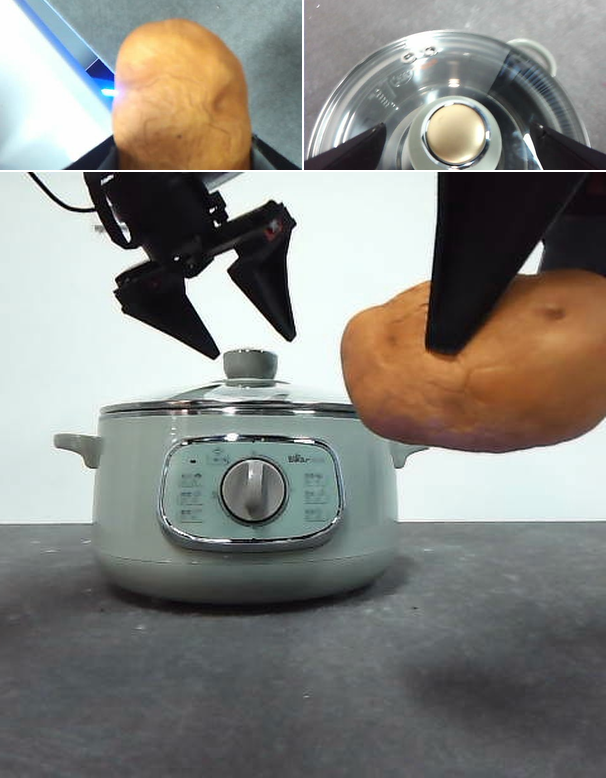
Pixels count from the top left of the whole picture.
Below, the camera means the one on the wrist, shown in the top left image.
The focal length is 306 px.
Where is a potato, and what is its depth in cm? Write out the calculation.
Location: (181, 130)
Opposite edges: (113, 132), (251, 132)
Span in pixels = 251 - 113 = 138 px
Real span ≈ 4.9 cm
Depth = focal length * real span / span in pixels = 306 * 4.9 / 138 = 10.9 cm
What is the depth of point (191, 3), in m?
0.27
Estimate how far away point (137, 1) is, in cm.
27.3
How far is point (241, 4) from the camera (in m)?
0.26
